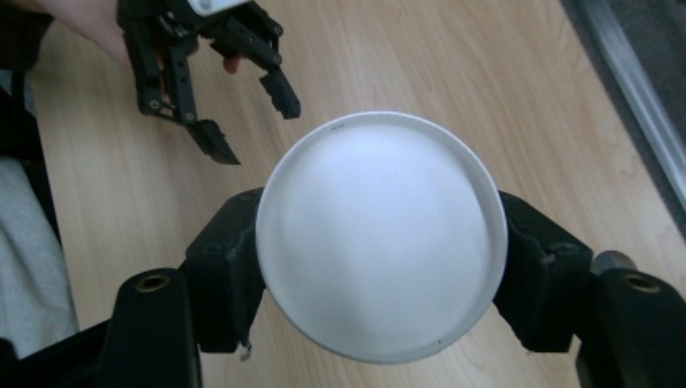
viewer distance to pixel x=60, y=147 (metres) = 0.36
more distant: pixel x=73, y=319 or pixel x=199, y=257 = pixel x=73, y=319
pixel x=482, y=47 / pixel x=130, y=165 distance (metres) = 0.40
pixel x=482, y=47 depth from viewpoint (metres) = 0.39
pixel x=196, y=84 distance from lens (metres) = 0.38
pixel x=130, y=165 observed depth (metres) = 0.36
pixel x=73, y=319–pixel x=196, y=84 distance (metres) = 0.26
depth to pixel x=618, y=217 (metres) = 0.36
